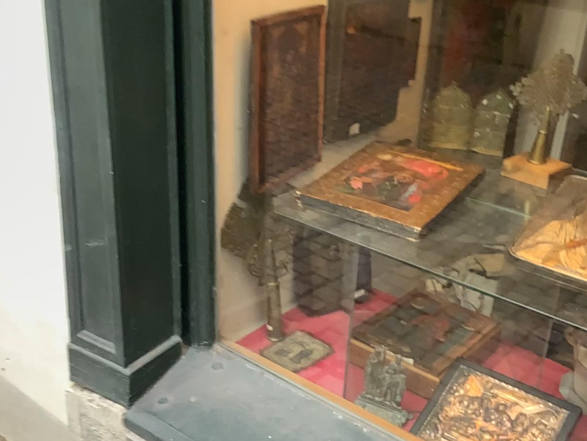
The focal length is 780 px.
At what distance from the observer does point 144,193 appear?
1522 mm

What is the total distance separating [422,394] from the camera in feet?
5.29

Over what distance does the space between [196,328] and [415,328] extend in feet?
1.70

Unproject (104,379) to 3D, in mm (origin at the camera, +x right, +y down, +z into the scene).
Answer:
(-405, 342, 1701)

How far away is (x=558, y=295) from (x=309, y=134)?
2.41 feet

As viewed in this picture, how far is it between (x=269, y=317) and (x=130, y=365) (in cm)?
39

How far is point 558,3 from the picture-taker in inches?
42.3

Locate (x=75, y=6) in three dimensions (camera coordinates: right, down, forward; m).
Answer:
(-0.39, -0.38, 1.44)

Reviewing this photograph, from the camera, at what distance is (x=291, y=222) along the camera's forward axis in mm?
1835

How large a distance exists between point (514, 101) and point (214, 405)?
2.88 feet

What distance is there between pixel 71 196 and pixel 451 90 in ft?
2.69

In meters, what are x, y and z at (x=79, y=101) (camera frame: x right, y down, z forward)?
(-0.41, -0.22, 1.51)

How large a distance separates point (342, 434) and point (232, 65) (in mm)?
759

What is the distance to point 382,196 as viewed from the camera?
4.98 ft

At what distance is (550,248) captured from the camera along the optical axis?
4.51 ft

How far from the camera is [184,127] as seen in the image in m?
1.55

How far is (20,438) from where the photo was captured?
2.12 m

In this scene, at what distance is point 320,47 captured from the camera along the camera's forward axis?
1705 mm
